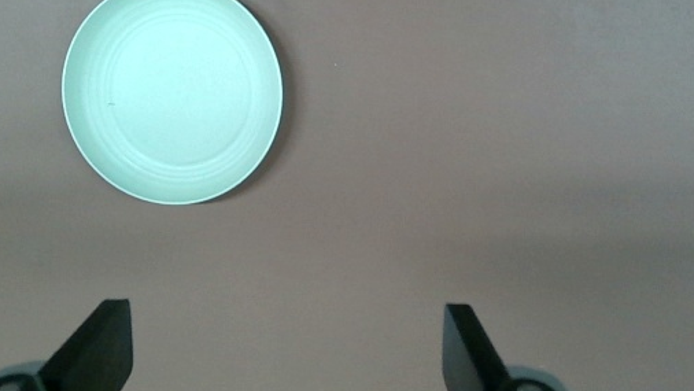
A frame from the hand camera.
> I'm teleoperating. How do I nudge the gripper in its own frame to get to the green plate @ <172, 91>? Round it.
15 centimeters to the left, 4 centimeters up, 39 centimeters forward
